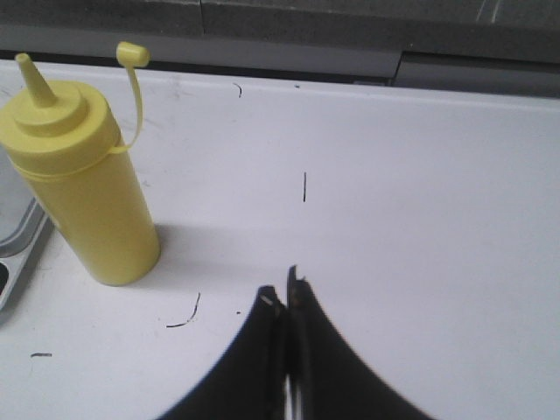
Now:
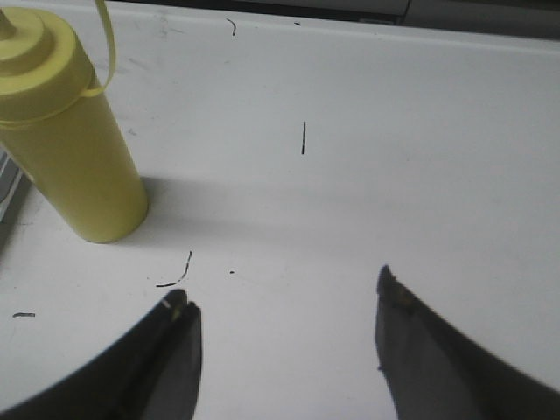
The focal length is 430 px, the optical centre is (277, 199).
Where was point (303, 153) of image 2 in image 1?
[304, 200]
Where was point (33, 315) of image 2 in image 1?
[50, 355]
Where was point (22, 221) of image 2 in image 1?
[43, 267]
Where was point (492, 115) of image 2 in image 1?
[478, 165]
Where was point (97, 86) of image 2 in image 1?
[123, 144]
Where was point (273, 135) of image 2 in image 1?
[276, 185]
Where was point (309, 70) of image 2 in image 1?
[308, 126]
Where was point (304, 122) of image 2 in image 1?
[305, 172]
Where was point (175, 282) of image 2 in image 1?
[184, 322]
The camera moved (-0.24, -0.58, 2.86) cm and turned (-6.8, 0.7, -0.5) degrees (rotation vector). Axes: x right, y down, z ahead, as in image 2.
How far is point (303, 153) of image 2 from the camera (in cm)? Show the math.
In image 1: (304, 200)
Lens distortion: small
Corrected for the turn = (304, 200) rotated by (6.8, -0.7, 0.5) degrees = (299, 149)
Shift in x = 299 - 303 = -4 px, too small to triangulate
Estimated depth ≈ 39.4 cm
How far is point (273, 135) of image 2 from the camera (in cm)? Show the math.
In image 1: (276, 185)
Lens distortion: small
Corrected for the turn = (276, 185) rotated by (6.8, -0.7, 0.5) degrees = (271, 133)
Shift in x = 271 - 273 = -2 px, too small to triangulate
Estimated depth ≈ 39.9 cm
